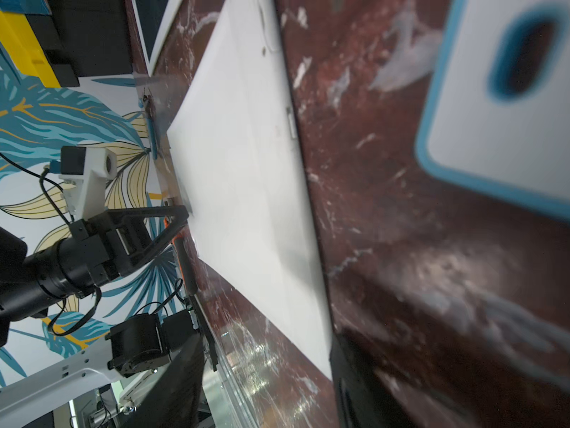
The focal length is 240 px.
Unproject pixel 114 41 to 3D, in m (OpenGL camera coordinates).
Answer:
(-0.306, 0.287, -0.401)

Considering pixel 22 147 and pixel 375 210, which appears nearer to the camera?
pixel 375 210

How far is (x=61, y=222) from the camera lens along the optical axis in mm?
552

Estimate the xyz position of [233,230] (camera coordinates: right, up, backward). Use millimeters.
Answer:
(-37, -11, -169)

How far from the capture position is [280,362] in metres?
0.16

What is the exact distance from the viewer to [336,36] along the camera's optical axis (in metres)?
0.07

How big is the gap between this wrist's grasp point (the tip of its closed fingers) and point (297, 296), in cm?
2.5

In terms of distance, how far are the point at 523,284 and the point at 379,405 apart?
4.2cm

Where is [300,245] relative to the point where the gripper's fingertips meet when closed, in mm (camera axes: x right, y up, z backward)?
(13, 38, -3)

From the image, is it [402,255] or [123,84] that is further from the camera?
[123,84]

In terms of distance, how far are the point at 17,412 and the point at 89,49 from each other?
543 mm

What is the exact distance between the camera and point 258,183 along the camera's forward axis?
117 millimetres

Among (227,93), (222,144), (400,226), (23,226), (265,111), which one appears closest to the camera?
(400,226)

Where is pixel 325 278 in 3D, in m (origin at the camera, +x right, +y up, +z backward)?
(0.015, -0.024, -0.097)

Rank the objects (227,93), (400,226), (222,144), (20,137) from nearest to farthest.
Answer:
(400,226) < (227,93) < (222,144) < (20,137)

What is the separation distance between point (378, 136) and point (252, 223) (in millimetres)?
89

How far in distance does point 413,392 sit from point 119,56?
0.60 metres

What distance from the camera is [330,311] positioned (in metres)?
0.10

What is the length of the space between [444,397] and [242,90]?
0.12 metres

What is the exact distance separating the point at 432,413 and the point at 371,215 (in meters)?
0.05

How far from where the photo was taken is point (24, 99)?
470 mm

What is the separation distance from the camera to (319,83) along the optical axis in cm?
7.4

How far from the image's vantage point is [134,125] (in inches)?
23.48

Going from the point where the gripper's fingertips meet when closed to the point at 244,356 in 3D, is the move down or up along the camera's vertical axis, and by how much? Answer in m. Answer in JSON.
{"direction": "down", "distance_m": 0.088}

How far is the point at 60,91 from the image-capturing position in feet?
1.64

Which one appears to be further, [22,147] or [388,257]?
[22,147]

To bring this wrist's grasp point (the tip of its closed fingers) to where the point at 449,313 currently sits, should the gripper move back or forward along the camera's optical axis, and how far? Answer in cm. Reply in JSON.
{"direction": "back", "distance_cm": 3.6}
